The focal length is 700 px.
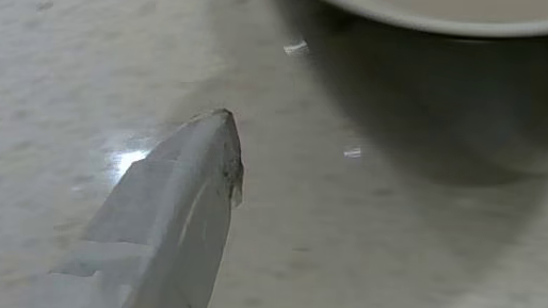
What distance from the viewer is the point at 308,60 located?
8.45 inches

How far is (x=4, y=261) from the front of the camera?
20.7cm

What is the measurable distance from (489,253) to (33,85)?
0.478ft

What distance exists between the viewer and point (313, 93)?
0.684 ft

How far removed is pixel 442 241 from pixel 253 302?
0.052 metres

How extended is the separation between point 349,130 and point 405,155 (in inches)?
0.73

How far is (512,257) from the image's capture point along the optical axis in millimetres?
173

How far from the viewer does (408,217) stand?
18.5cm

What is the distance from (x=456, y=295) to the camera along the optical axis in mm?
173

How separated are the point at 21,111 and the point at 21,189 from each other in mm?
26

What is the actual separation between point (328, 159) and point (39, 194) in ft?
0.268

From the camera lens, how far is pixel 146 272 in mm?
99

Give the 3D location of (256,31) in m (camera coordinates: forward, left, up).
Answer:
(0.223, 0.004, 0.038)

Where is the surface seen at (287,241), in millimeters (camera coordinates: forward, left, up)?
(191, -4, -24)

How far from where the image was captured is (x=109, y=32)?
23.3 centimetres

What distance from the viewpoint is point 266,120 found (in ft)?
0.683

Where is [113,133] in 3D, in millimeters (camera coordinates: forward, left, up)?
(217, 45, 6)
